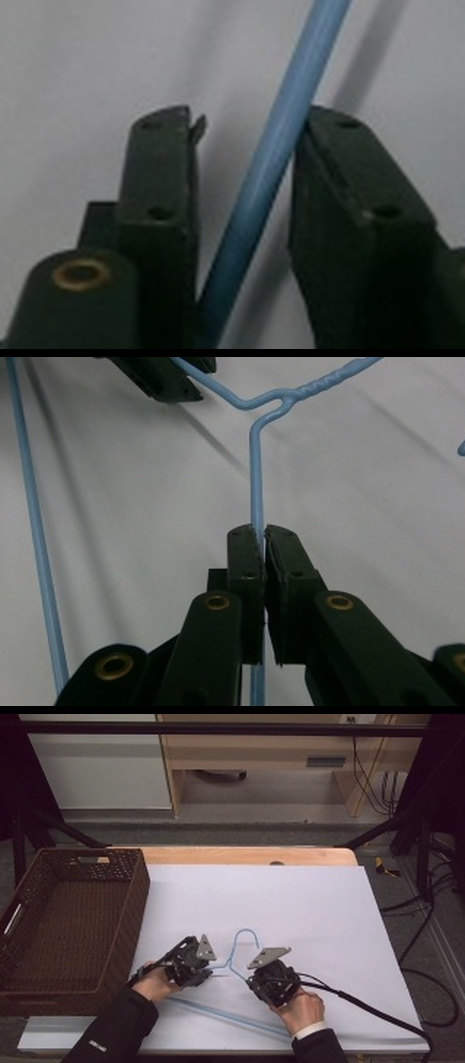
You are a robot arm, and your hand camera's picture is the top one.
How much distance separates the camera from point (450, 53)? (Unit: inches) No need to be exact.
Around 5 inches.
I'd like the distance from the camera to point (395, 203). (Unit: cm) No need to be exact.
Around 7 centimeters.
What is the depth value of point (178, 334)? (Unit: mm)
The depth is 76 millimeters.
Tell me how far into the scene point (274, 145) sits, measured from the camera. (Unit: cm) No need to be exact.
Approximately 9 centimeters.
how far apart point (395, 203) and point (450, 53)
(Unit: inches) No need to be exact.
Approximately 2 inches.
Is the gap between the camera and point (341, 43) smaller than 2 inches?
No
